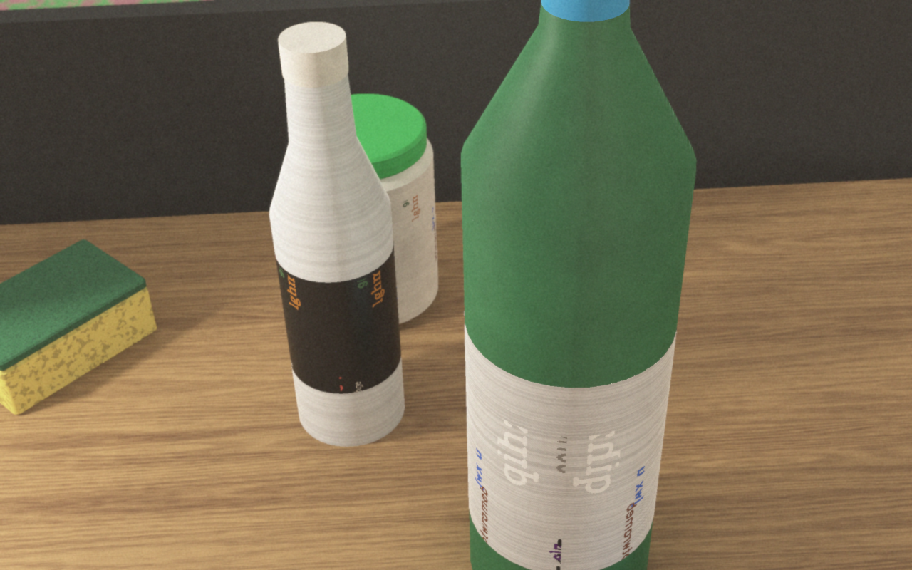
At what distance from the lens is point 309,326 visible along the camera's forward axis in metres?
0.60

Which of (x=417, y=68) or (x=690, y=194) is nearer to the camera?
(x=690, y=194)

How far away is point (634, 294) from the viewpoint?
43.8 cm

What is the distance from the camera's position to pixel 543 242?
0.42 metres

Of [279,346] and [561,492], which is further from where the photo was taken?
[279,346]

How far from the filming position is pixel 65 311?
0.69m

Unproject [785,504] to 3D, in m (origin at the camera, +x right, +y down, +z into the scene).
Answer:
(0.170, 0.113, 0.614)

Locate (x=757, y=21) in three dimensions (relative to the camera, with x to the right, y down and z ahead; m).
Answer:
(0.207, -0.181, 0.819)

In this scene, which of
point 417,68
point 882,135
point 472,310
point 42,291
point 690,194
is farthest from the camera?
point 882,135

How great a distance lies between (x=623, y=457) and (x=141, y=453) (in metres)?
0.29

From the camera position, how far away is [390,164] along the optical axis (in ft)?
2.15

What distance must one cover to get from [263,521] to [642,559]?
194 millimetres

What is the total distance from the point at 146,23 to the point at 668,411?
1.398ft

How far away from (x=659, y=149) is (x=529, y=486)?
16.2cm

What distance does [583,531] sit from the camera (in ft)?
1.69

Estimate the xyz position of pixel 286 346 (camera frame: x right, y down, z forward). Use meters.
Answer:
(-0.102, 0.037, 0.719)

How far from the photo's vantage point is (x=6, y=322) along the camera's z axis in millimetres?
679

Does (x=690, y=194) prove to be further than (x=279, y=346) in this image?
No

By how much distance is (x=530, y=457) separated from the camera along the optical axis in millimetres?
491

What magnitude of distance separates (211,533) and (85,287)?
183 mm

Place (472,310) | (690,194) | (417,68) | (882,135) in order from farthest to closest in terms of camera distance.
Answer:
(882,135)
(417,68)
(472,310)
(690,194)

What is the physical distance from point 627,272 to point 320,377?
0.787 ft

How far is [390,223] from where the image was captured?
58.9 centimetres
